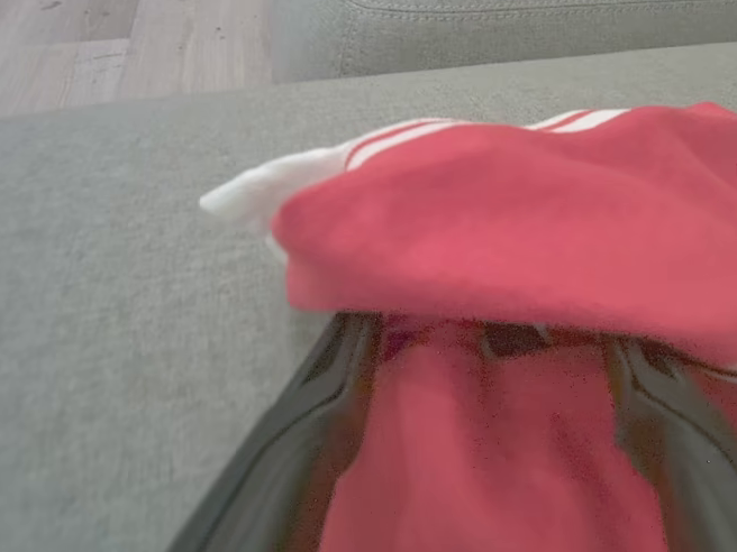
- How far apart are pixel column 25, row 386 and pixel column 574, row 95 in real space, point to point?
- Roughly 23 centimeters.
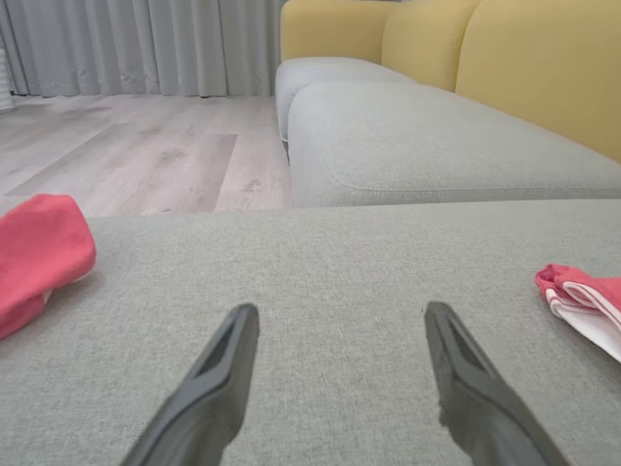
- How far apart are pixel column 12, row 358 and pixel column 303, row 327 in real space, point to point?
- Roughly 16 centimeters.
